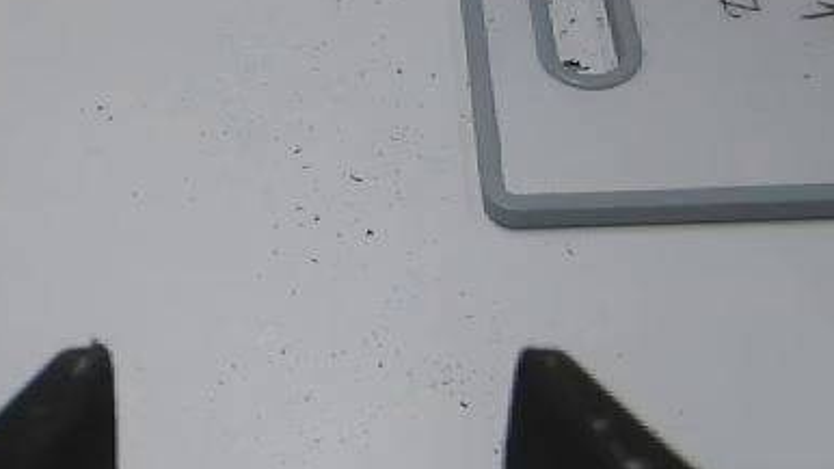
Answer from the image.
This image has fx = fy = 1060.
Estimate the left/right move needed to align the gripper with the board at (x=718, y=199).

147 millimeters to the right

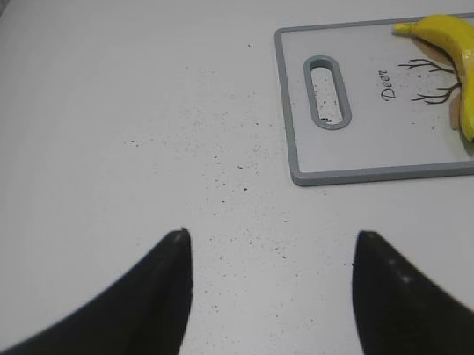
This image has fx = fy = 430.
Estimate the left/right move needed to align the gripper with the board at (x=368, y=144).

94 millimeters to the right

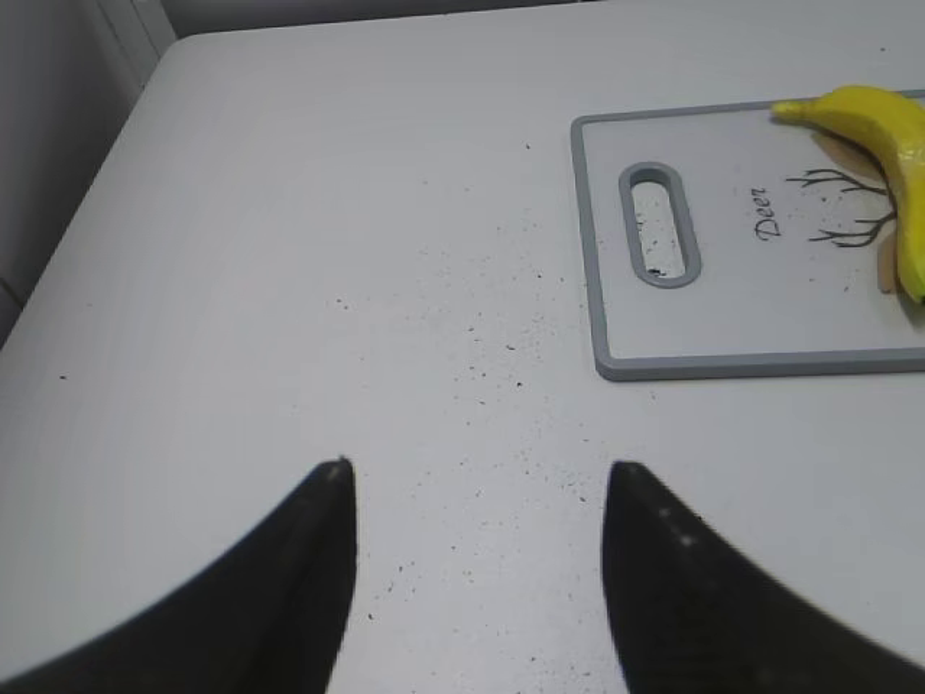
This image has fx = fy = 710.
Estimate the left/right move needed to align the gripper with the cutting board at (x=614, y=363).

76 millimeters to the right

